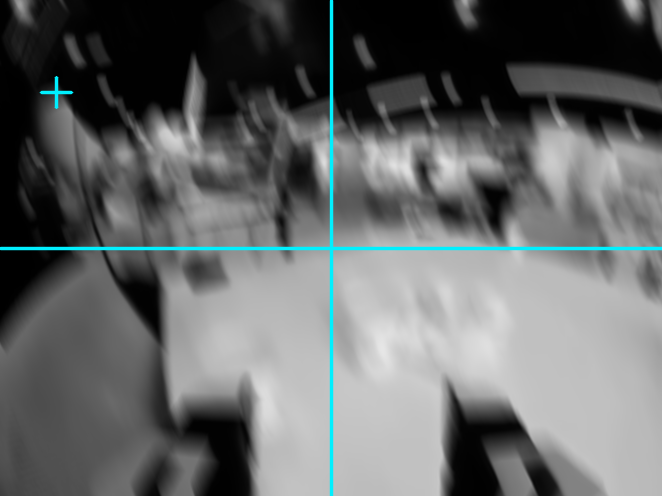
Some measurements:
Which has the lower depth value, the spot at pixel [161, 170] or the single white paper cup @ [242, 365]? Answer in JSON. {"estimate": "single white paper cup @ [242, 365]"}
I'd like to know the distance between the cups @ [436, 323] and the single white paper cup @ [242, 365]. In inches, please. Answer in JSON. {"estimate_in": 8.7}
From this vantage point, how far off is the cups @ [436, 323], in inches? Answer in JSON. {"estimate_in": 11.6}
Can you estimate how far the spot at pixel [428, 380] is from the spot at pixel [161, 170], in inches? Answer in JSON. {"estimate_in": 16.4}
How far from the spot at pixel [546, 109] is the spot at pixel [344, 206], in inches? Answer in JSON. {"estimate_in": 180.1}
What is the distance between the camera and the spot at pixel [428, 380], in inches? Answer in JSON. {"estimate_in": 10.7}
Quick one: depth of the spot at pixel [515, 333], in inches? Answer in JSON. {"estimate_in": 13.6}
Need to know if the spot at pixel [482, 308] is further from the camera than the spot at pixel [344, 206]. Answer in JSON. {"estimate": false}
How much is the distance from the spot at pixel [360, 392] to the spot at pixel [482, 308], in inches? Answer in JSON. {"estimate_in": 7.4}
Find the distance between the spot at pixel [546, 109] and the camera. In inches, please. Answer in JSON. {"estimate_in": 123.4}
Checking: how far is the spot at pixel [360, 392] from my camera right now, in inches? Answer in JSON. {"estimate_in": 10.3}
